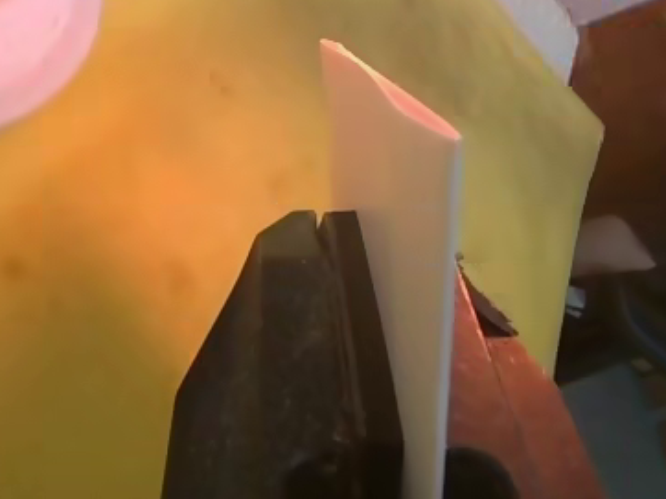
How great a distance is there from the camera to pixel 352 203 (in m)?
0.086

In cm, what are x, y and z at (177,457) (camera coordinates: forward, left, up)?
(6.1, 1.3, -1.7)

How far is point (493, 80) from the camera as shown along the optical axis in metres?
0.309

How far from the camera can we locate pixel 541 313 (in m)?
0.245

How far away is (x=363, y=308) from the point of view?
69mm

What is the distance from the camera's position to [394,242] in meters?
0.066

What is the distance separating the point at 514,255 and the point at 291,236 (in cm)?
17.4

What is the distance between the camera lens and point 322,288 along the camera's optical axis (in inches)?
2.80

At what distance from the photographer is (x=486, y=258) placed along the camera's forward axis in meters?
0.229

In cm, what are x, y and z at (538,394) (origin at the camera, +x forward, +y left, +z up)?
(6.7, -1.8, -1.3)

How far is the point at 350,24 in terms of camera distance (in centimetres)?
23.1

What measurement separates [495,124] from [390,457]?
0.800ft
